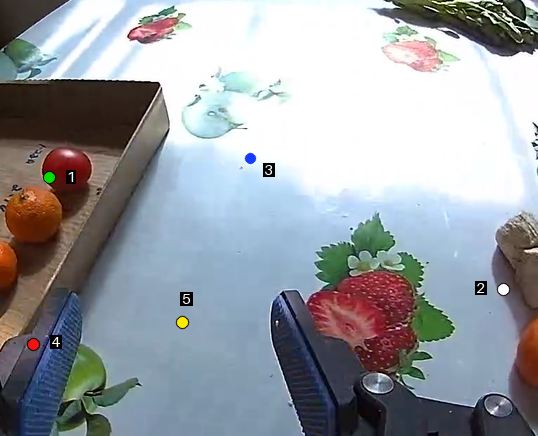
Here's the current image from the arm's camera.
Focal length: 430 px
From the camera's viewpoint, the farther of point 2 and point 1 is point 1.
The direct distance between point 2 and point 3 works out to 18 cm.
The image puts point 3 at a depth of 28 cm.
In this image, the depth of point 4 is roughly 8 cm.
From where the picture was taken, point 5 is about 21 cm away.
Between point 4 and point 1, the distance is 19 cm.
